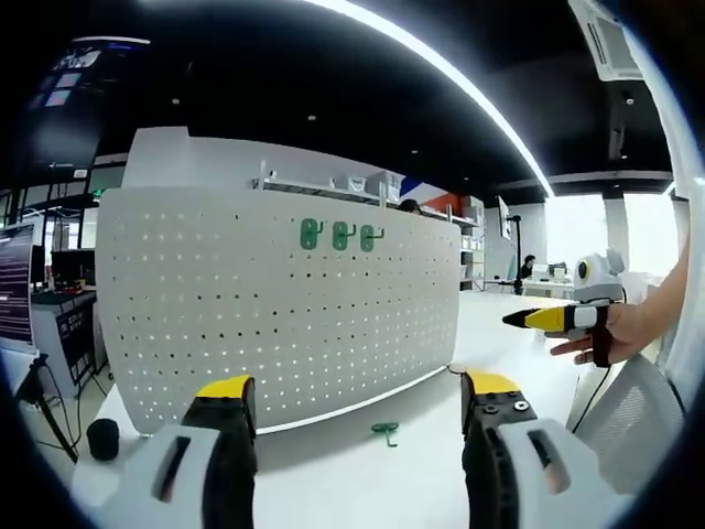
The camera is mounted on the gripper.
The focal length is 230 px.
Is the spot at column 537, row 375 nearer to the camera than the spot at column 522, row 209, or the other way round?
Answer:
The spot at column 537, row 375
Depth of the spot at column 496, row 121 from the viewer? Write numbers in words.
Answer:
One hundred eighty-seven centimetres
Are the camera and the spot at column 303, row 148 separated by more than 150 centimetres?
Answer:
Yes
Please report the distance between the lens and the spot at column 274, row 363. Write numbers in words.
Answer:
Thirty centimetres
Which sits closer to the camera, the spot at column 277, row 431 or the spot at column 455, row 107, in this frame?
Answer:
The spot at column 277, row 431
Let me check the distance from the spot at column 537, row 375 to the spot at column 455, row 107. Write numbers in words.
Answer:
Two hundred eighty-two centimetres
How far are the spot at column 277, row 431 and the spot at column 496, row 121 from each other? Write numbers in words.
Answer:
Three hundred centimetres
